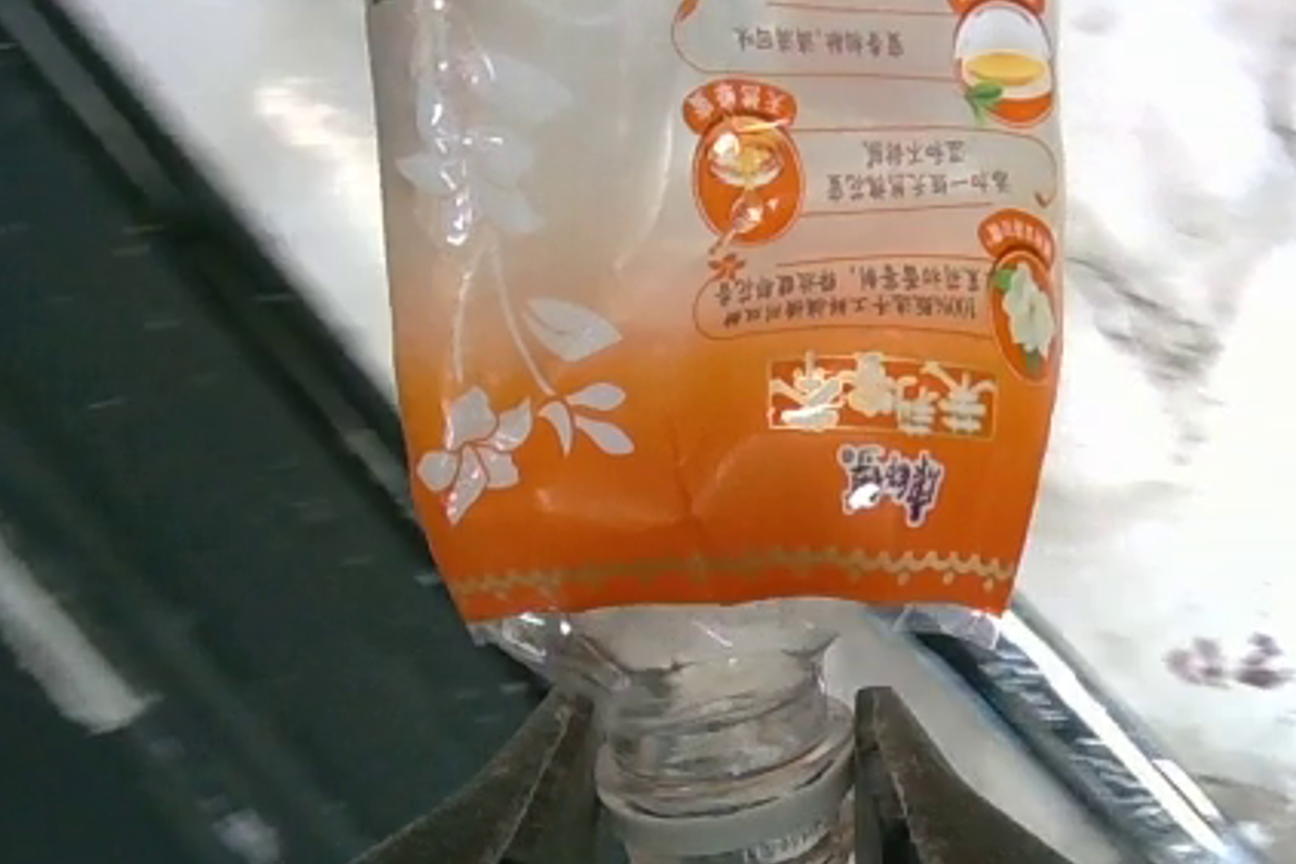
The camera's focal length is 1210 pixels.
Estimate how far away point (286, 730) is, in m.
0.223
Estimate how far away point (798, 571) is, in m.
0.118
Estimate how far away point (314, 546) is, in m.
0.217
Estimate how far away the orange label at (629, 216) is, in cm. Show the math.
True span ≈ 6.7 cm
Edge pixels: (389, 222), (1054, 206)
Span in the image = √((1054 − 389)² + (222 − 206)²) = 665 px
Distance from the camera = focal length × true span / span in the image = 1210 × 6.7 / 665 = 12.2 cm
